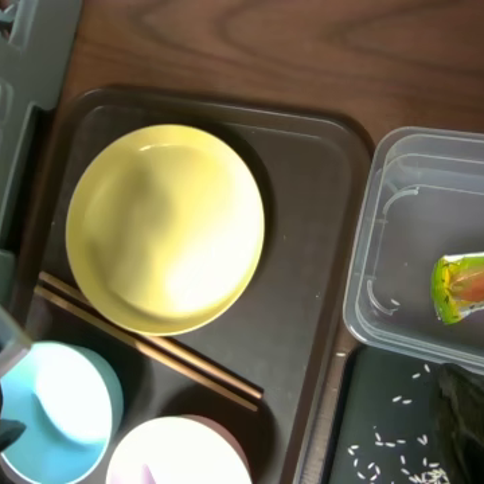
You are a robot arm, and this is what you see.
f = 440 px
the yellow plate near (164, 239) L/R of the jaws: Left.
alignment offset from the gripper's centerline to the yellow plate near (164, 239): Left 4.3 cm, then down 9.5 cm.
